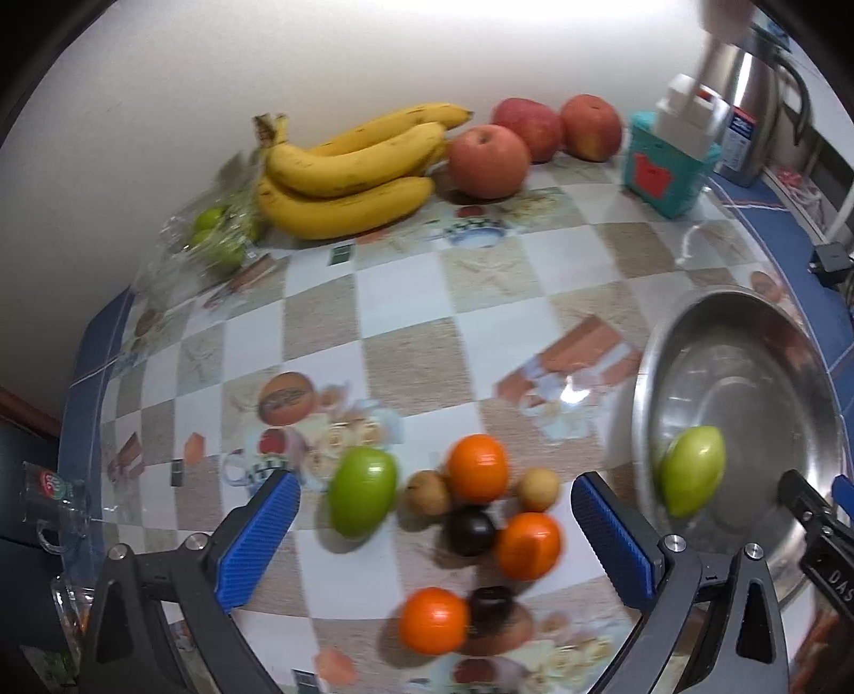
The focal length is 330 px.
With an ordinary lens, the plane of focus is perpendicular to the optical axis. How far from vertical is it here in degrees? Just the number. 62
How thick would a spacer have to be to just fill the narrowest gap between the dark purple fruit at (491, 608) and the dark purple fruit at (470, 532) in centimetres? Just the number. 1.9
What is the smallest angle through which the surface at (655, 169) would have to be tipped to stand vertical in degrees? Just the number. 3
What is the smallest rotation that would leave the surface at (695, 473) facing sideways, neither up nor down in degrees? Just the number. 69
